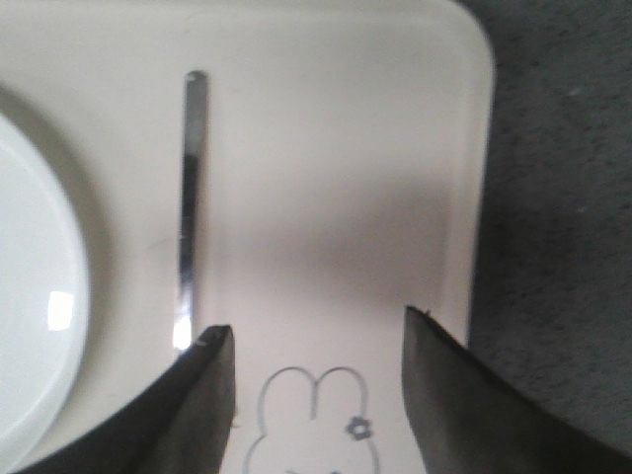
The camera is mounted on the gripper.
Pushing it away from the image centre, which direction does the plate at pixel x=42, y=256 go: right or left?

left

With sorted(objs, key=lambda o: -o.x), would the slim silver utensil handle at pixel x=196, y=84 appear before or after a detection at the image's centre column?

after

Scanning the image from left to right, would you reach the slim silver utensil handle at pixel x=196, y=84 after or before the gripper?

before

